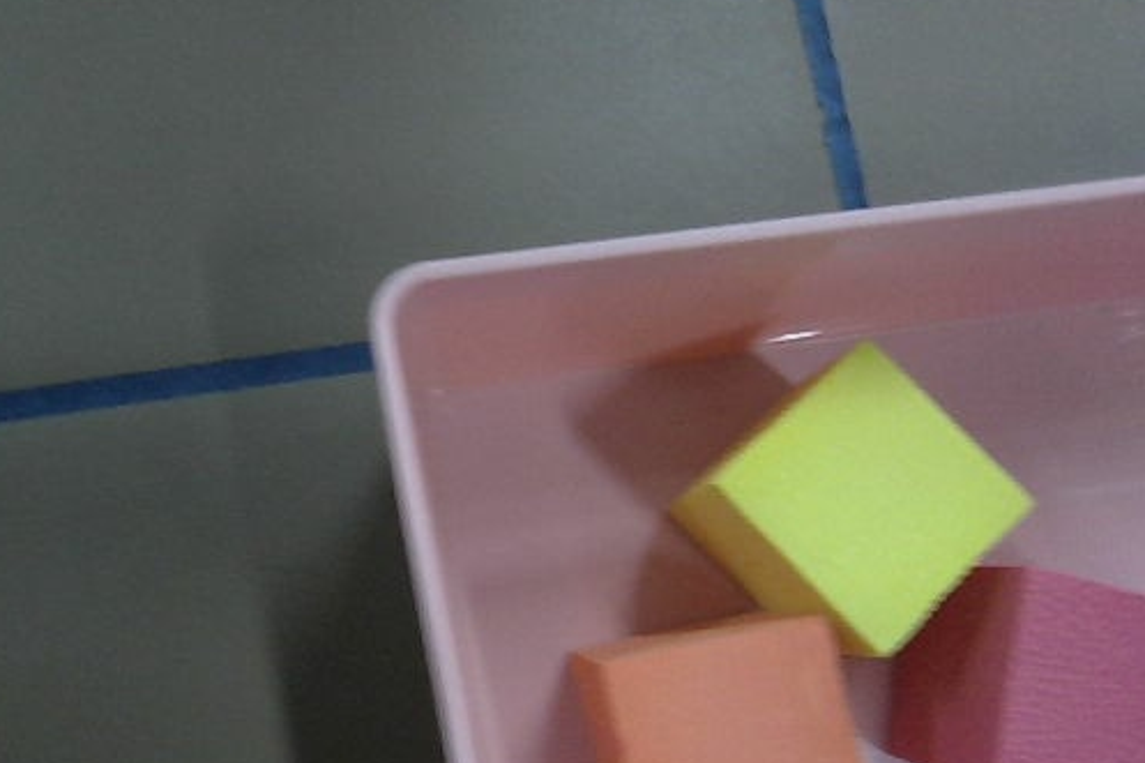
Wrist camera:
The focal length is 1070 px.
Input: Could a parallel gripper set to 200 mm close around the yellow block at pixel [855, 505]?
1. Yes
2. No
Output: 1
Input: Could you estimate how far the yellow block at pixel [855, 505] is from the camera?
1. 70 mm
2. 291 mm
3. 112 mm
4. 181 mm
Output: 2
